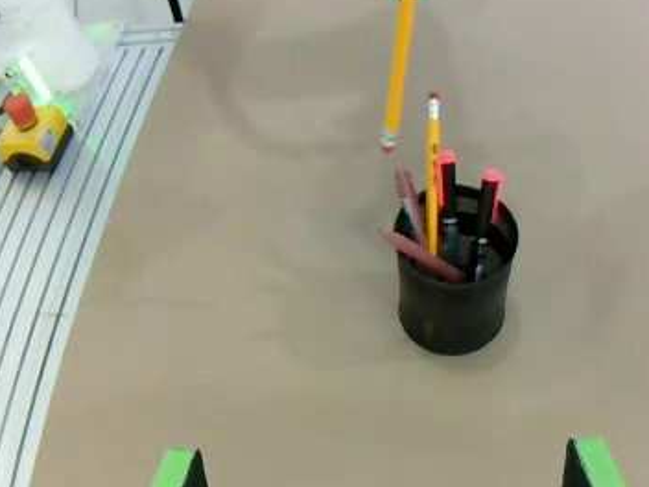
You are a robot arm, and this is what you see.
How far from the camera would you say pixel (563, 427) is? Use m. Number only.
0.439
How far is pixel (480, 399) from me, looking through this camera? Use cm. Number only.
46.2
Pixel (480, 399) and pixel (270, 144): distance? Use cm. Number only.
31.6
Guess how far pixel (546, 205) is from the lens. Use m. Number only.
0.555
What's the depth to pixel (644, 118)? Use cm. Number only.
60.2
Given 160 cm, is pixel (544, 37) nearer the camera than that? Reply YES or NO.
YES
